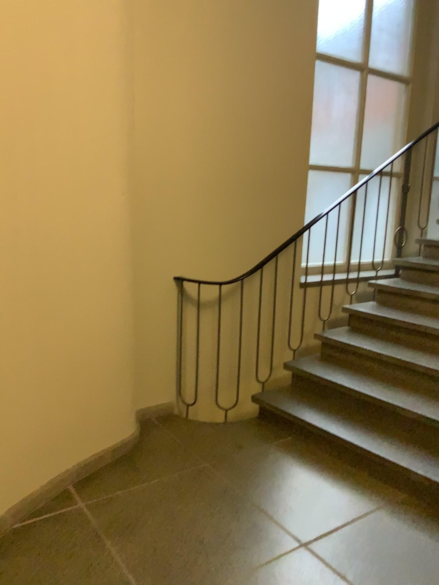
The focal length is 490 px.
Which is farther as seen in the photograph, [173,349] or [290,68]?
[290,68]

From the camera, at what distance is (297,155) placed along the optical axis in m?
3.54

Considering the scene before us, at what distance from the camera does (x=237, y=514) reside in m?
2.19

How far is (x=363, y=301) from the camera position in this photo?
3.98 m

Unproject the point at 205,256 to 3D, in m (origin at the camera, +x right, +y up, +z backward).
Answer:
(-0.09, 0.20, -3.23)

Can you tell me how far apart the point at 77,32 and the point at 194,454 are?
7.13 feet

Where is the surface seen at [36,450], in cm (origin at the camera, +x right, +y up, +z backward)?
(-82, -74, -218)

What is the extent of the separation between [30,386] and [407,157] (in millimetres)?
3963

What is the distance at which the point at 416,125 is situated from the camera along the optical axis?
15.2 ft

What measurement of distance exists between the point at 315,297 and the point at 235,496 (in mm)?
1924

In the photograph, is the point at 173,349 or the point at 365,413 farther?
the point at 173,349

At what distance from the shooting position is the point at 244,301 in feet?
11.4

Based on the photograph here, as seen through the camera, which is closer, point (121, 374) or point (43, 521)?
point (43, 521)

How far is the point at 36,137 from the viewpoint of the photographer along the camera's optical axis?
1.98 m

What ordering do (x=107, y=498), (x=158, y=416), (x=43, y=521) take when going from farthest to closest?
(x=158, y=416)
(x=107, y=498)
(x=43, y=521)

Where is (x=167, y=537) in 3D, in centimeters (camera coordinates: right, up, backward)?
(-21, -104, -202)

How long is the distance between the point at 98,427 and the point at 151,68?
200 centimetres

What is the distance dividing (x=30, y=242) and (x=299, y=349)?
7.68 feet

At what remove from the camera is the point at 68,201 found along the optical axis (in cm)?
218

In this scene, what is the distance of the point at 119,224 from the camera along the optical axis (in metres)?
2.50

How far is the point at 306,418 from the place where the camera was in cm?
285

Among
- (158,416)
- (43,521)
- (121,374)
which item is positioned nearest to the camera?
(43,521)

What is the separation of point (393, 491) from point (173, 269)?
174 centimetres
